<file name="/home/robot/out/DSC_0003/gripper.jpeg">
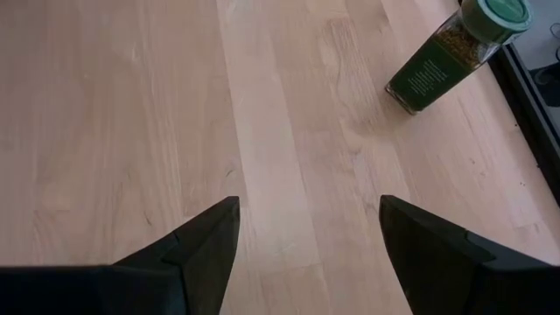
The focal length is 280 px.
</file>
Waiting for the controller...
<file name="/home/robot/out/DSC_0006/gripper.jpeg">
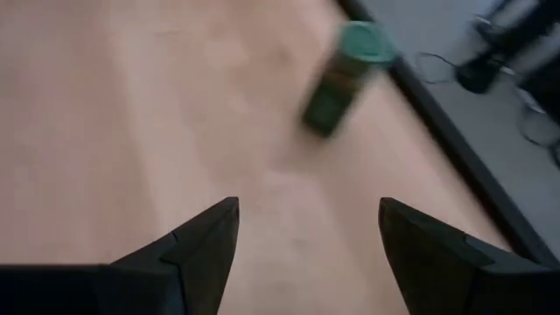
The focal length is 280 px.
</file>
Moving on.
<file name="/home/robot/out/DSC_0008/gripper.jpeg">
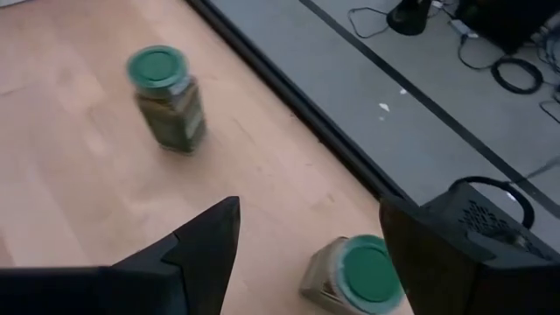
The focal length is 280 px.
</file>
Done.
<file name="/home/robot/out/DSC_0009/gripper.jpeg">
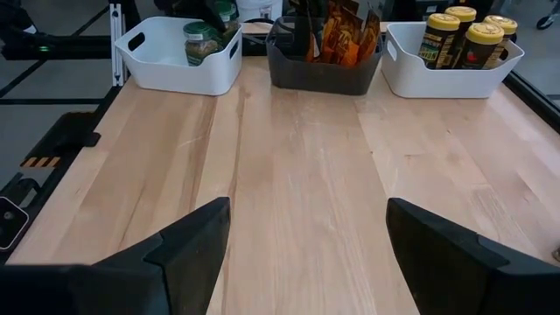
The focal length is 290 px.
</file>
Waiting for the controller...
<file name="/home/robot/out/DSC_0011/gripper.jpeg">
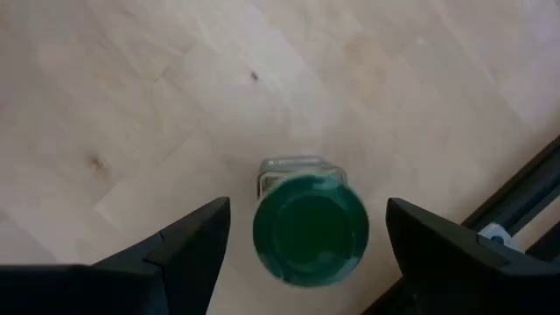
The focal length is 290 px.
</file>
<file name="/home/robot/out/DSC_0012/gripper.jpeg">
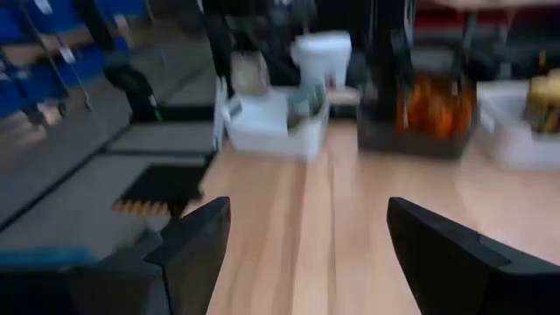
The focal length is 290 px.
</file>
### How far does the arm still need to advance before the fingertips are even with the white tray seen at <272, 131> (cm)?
41.1

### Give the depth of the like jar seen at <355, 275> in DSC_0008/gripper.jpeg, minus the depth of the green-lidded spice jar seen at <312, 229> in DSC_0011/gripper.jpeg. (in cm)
6.6

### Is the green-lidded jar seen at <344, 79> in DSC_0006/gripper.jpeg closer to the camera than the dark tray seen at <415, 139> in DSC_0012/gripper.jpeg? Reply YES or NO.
YES.

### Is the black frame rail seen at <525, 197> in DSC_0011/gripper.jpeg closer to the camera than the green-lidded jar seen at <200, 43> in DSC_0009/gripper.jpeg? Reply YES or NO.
YES.

